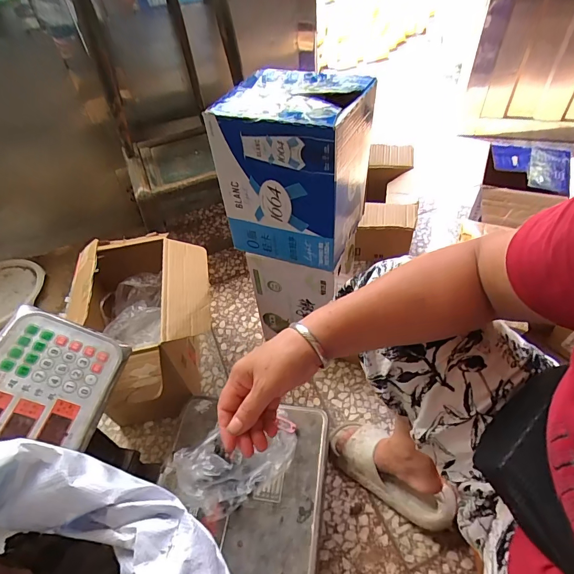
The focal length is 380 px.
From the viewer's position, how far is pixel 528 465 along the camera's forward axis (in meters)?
0.34

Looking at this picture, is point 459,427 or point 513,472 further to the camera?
point 459,427

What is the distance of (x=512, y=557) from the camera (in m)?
0.33

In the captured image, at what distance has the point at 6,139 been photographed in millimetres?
1026

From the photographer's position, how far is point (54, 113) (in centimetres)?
99.8

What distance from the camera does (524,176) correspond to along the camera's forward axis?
865 mm

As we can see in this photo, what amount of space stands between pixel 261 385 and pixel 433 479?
1.493 ft

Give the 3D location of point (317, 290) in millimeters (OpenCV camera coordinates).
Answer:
(61, 8, 760)

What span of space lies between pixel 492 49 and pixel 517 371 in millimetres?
1519

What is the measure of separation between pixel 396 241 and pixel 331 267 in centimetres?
53.7

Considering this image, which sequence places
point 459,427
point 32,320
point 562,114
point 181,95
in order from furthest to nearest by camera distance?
point 562,114, point 181,95, point 32,320, point 459,427

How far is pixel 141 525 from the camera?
35.3cm

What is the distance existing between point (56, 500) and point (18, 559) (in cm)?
17.1

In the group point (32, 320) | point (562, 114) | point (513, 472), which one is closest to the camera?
point (513, 472)

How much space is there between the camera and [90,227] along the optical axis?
1282 mm

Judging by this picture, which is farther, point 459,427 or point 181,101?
point 181,101

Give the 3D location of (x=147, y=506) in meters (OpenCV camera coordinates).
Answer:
(-0.133, 0.208, 0.365)

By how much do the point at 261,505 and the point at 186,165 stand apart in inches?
31.47

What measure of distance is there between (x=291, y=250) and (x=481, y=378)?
383mm

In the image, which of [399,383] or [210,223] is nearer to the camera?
[399,383]

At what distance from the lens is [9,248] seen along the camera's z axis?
4.124ft

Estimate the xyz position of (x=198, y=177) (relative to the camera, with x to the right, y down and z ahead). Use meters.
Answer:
(-0.217, -0.267, 0.940)

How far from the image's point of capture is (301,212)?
630mm
